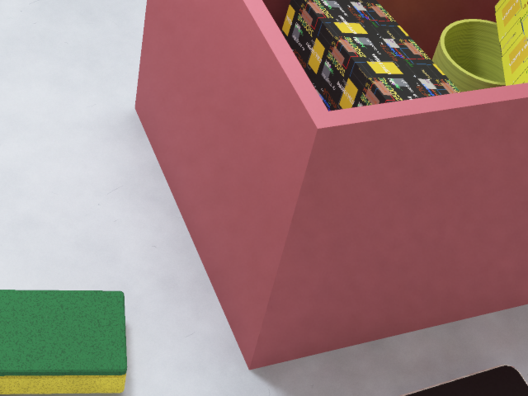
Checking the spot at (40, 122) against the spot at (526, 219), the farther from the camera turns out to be the spot at (40, 122).
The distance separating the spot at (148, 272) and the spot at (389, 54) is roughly 22.7 centimeters.
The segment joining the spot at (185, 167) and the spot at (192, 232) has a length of 4.8 centimeters.
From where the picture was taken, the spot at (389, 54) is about 74.1 centimeters away.
